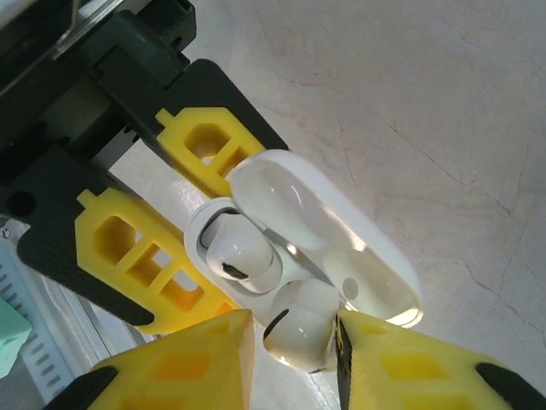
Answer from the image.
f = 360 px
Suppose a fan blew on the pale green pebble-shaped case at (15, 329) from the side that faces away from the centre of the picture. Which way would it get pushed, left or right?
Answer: Right.
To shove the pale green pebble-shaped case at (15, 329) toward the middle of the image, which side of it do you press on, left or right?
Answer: Left.
